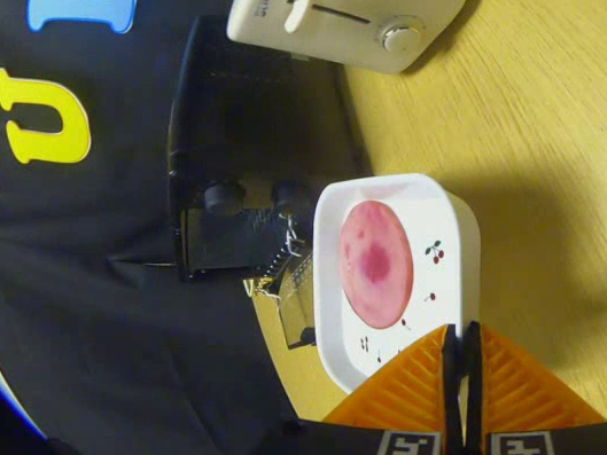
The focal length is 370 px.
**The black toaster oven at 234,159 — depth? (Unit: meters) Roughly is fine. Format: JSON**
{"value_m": 0.32}

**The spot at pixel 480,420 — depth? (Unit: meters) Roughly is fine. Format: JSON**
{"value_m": 0.08}

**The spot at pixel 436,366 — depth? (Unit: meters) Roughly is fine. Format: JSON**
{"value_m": 0.11}

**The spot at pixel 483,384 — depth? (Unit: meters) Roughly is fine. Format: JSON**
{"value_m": 0.10}

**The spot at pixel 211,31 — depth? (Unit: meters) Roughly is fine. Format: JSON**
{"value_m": 0.38}

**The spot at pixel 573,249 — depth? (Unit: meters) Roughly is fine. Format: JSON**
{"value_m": 0.16}

